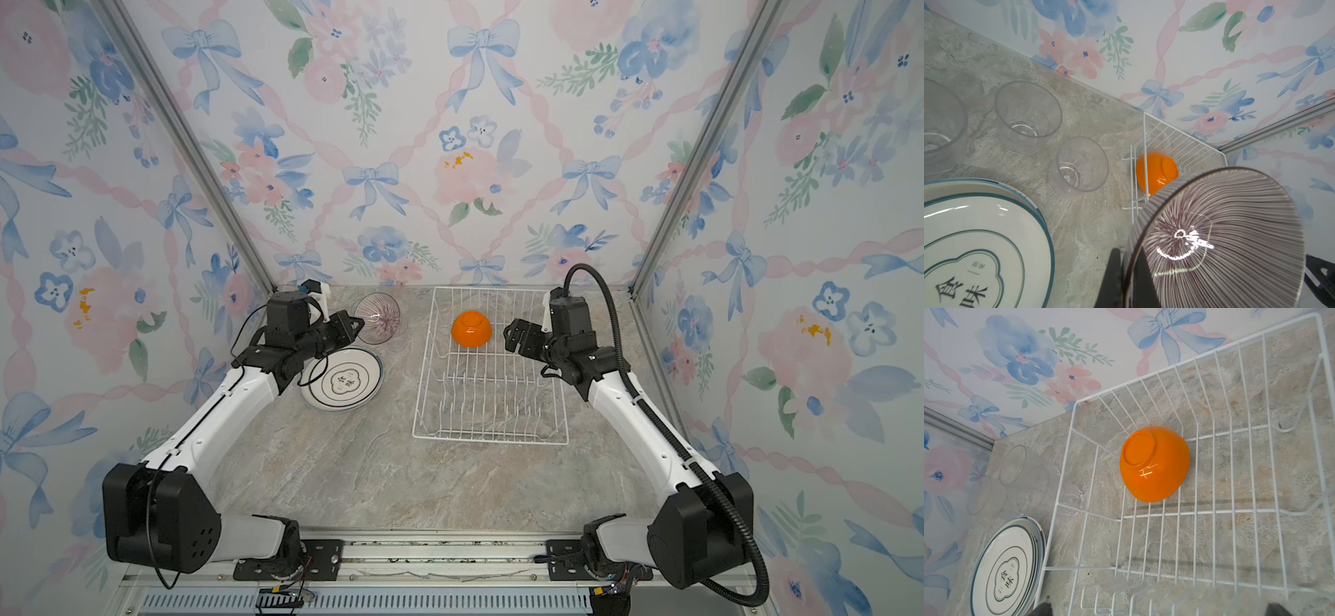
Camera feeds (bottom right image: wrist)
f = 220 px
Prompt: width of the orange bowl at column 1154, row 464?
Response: 10.3 centimeters.

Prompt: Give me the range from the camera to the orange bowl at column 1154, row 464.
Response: 30.7 centimeters.

